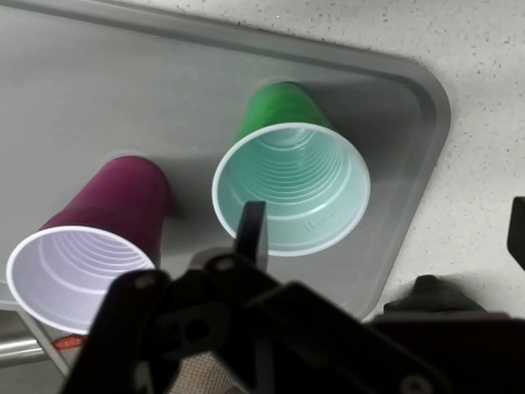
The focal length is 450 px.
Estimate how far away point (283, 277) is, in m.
0.456
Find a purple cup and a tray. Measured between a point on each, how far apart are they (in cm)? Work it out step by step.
Purple cup: at (94, 243), depth ≈ 34.2 cm
Tray: at (59, 80), depth ≈ 34.1 cm
Gap across the image ≈ 12.6 cm
Depth gap = 34.2 − 34.1 = 0.1 cm
Distance = √(gap across the image² + depth gap²) = √(12.6² + 0.1²) = 12.6 cm
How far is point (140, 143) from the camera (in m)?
0.371
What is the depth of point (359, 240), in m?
0.440
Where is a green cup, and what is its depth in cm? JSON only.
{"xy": [292, 166], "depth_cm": 35.0}
